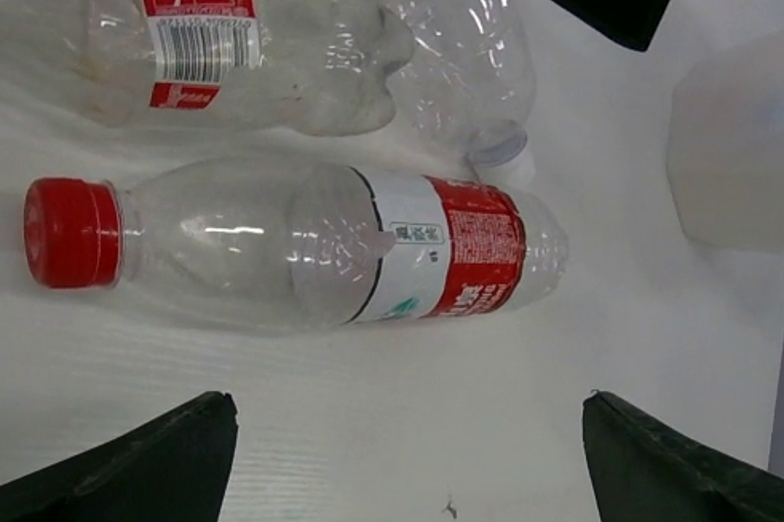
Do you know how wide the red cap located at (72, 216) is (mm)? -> 27
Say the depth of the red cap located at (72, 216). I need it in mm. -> 169
